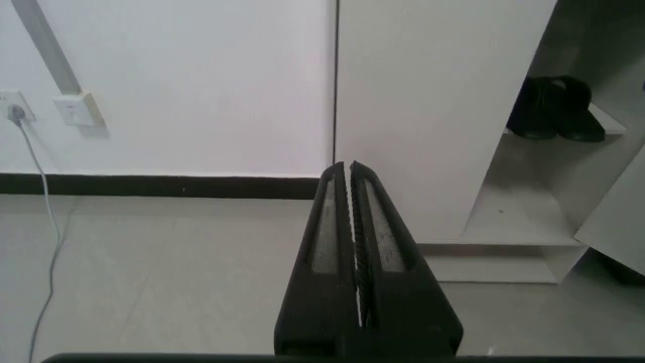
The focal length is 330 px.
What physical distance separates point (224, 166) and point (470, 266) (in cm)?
60.0

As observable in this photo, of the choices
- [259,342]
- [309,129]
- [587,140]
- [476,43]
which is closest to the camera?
[476,43]

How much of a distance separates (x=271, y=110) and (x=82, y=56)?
381mm

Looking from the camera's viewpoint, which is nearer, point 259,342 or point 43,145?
point 259,342

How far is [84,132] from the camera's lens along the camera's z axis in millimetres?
742

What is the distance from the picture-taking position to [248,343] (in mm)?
589

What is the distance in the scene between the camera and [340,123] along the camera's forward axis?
434 millimetres

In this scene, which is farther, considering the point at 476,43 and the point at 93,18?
the point at 93,18

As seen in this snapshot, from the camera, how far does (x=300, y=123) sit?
28.30 inches

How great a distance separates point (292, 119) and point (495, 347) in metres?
0.594

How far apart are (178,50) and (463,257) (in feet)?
2.365

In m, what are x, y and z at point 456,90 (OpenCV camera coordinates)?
(0.168, -0.119, 0.405)

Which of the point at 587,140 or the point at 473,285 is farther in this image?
the point at 473,285

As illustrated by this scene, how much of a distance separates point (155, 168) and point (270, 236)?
33.1cm

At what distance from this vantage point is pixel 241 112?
705 millimetres

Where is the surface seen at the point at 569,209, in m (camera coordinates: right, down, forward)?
(0.471, 0.044, 0.613)

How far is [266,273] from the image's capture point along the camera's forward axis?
68.9cm

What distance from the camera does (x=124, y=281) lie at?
676mm

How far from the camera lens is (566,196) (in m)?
0.619

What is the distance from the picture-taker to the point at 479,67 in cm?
38.6

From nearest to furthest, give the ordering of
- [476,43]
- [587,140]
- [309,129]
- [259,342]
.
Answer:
[476,43] → [587,140] → [259,342] → [309,129]

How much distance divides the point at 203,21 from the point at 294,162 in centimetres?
34.4

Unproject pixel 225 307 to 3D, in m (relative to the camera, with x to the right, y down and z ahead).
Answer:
(-0.186, 0.236, 0.638)
